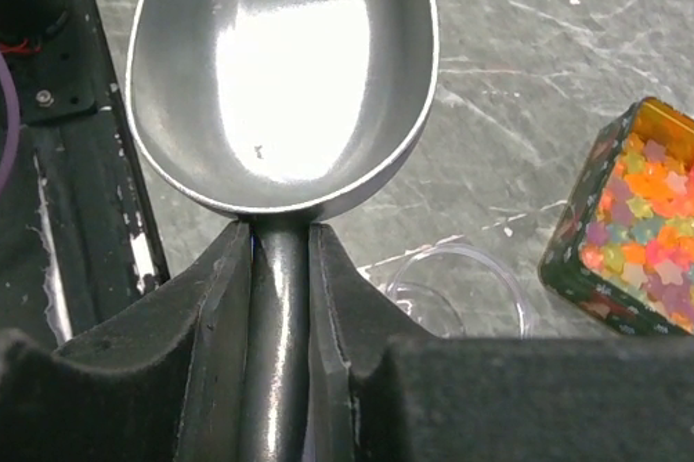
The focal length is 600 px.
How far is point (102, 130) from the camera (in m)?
0.453
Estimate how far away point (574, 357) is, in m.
0.033
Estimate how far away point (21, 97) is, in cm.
44.4
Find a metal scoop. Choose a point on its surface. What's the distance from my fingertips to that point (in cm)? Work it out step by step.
Where the fingertips would meet: pixel (279, 236), depth ≈ 14.9 cm
Metal scoop: pixel (285, 39), depth ≈ 17.9 cm
Forward = object depth - fingertip depth = 17.9 - 14.9 = 3.0 cm
Right of the fingertips ≈ 0.1 cm
Down from the fingertips ≈ -5.5 cm
Distance = √(forward² + right² + down²) = √(3.0² + 0.1² + (-5.5)²) = 6.3 cm
